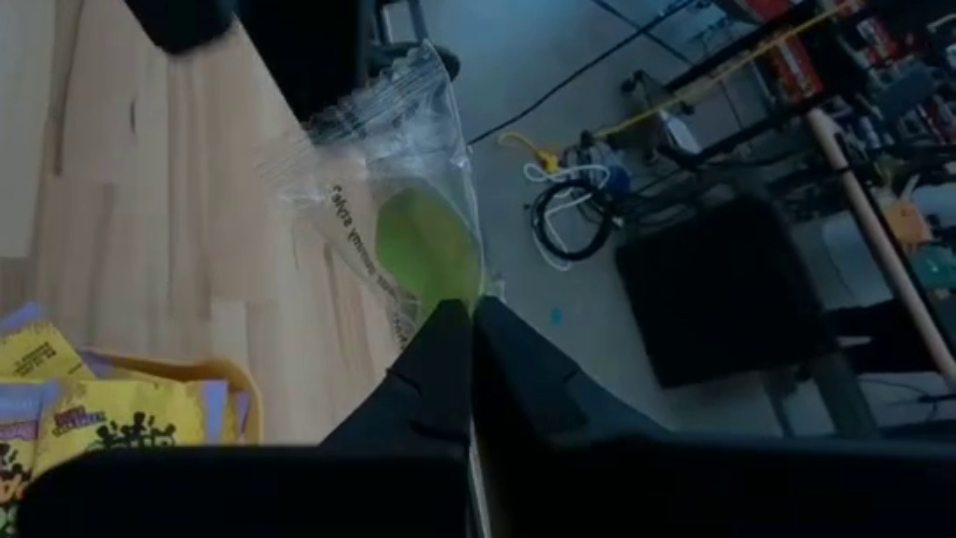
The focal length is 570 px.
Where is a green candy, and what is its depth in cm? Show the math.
Pixel: (424, 245)
Endpoints: (380, 263), (472, 237)
Span in the image = √((472 − 380)² + (263 − 237)²) = 96 px
Real span ≈ 2.0 cm
Depth = focal length × real span / span in the image = 570 × 2.0 / 96 = 11.9 cm
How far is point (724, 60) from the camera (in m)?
3.043
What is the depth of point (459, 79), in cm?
225.0
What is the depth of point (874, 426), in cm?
185.4
